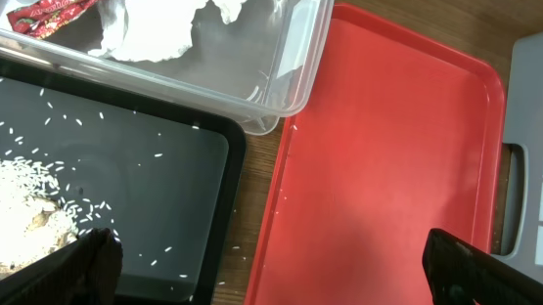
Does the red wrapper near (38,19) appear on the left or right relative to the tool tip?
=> left
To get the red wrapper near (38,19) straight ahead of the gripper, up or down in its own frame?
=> up
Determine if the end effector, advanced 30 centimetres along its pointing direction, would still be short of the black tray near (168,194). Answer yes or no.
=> no
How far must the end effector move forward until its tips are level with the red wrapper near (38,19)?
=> 208 millimetres
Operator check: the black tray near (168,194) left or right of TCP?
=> left
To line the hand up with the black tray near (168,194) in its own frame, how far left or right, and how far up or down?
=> 99 millimetres left and 113 millimetres down
